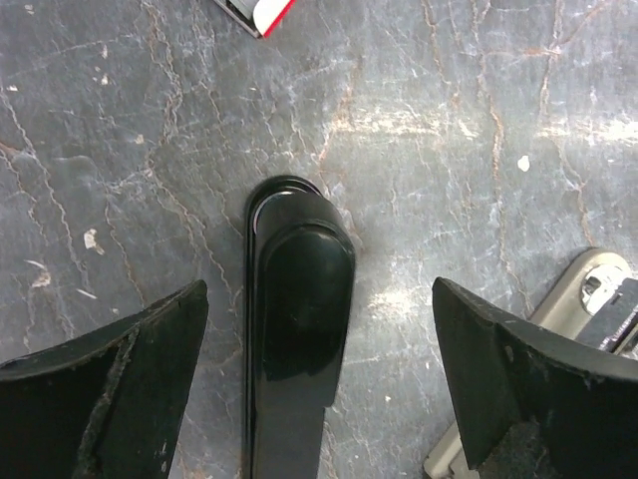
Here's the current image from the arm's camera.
(1) depth from camera for the point at (192, 295)
Reply in plain English.
Solution: It's about 13.1 cm away.
(2) Need the closer of the point at (71, 379) and the point at (163, 21) to the camera. Reply in plain English.
Solution: The point at (71, 379) is closer to the camera.
(3) I'd like the distance from the camera to the point at (291, 274). Reply in plain English.
Solution: 10.4 cm.
(4) What is the Euclidean distance between the point at (192, 295) and the point at (173, 82)? Reply in plain English.
Solution: 9.0 cm
(5) Distance of the point at (46, 290) from the lens? Reply in plain English.
Solution: The depth is 16.0 cm.
